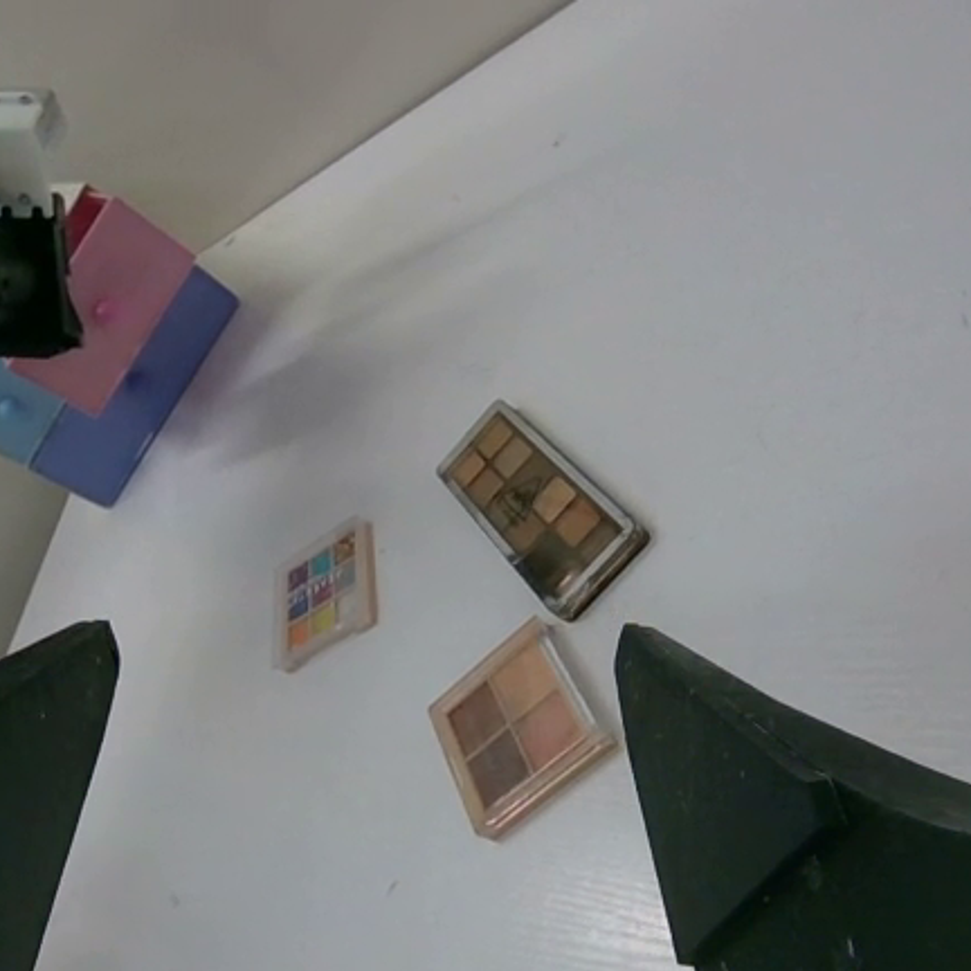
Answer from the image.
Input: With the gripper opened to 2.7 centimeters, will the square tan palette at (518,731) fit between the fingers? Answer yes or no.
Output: no
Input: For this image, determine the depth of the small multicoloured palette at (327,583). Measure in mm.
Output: 504
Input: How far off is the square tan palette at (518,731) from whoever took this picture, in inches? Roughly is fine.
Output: 14
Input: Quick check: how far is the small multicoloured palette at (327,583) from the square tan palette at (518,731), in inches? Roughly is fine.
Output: 7
